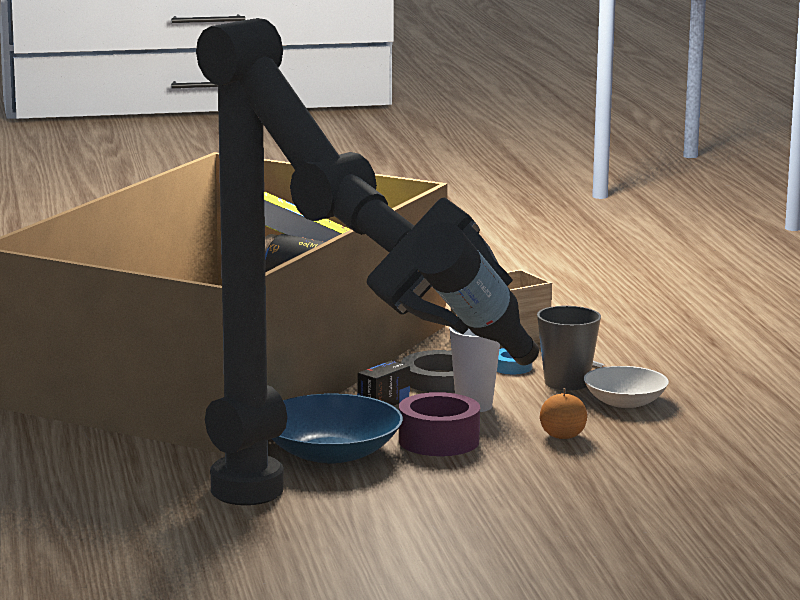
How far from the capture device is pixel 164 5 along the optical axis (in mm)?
4421

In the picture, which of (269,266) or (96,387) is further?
(269,266)

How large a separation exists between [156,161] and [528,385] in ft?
4.67

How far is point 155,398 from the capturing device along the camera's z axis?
9.011 feet

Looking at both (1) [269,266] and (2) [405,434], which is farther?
(1) [269,266]

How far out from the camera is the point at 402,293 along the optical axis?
2315mm

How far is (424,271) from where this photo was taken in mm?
2177

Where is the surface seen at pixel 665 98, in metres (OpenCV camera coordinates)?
(0.589, -0.447, 4.774)

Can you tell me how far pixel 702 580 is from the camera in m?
2.38

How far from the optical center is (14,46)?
4.38 metres

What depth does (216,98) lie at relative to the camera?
4.54m

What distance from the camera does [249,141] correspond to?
8.037 ft

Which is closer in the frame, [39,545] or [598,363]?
[39,545]

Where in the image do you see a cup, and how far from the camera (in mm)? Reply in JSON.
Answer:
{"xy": [474, 366], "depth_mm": 2846}

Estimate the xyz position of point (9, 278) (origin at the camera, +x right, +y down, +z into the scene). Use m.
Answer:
(-0.508, -0.028, 2.803)

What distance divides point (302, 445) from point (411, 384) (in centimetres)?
34.8

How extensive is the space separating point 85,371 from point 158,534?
14.81 inches

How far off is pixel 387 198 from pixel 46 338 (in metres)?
0.63
